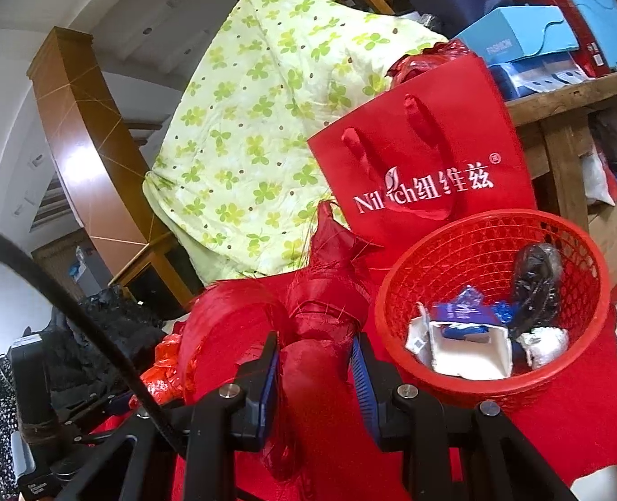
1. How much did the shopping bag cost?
I can't tell its price from the photo.
2. How much distance separates the camera from the spot at (544, 344), in centimeters?
about 18.5cm
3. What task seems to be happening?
A gripper seems to be handling or approaching a red wrapped object, though the exact task is unclear.
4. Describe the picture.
A black gripper points at a red wrapped object in a cluttered room, with a plastic basket of small items, a red shopping bag and a green-patterned cloth nearby.
5. The spot at pixel (105, 182) is further than the black crumpled bag at (535, 280) by how much, in centimeters?
about 88.0cm
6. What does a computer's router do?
Directs data between networks
